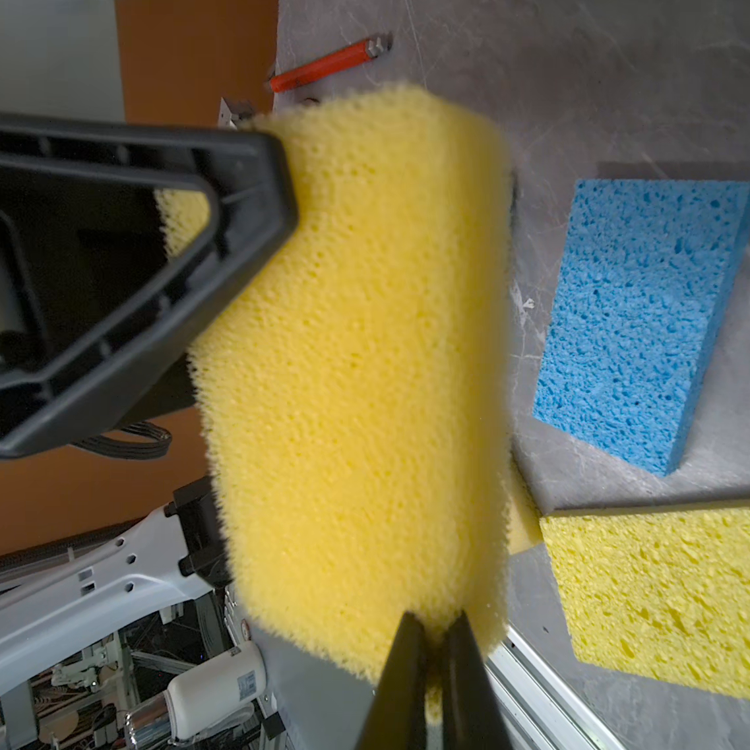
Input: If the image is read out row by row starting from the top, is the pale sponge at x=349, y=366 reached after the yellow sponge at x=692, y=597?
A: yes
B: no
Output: B
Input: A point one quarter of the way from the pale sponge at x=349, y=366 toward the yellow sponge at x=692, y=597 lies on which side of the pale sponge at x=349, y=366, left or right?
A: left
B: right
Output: B
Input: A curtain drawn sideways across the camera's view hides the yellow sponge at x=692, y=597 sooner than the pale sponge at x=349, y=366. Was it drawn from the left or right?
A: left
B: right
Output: B
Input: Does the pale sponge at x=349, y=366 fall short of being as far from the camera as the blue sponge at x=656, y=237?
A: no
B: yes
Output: B
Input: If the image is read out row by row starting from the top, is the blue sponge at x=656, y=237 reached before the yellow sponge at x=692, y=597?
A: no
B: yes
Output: B
